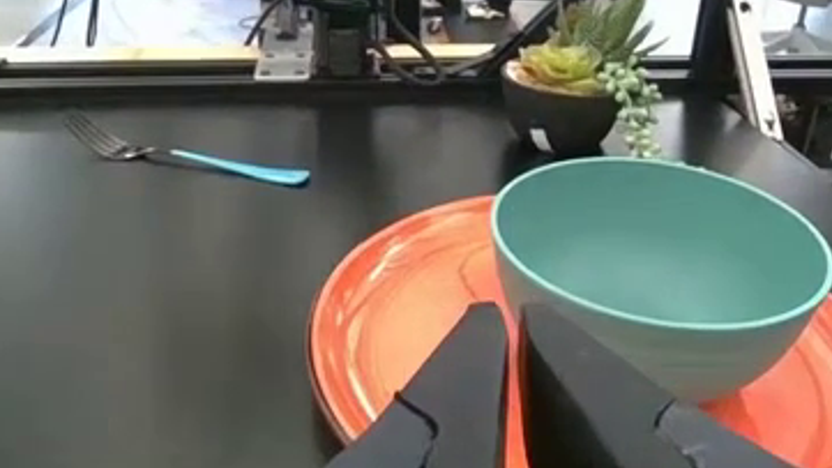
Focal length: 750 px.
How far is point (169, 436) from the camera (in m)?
0.322
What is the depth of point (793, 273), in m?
0.335
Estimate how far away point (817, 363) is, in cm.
34.3
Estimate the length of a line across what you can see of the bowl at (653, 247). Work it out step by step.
Actual size: about 14.7 cm
Opposite edges: (507, 186), (799, 334)
Apparent size = sqrt((799 - 507)^2 + (334 - 186)^2) = 327 px
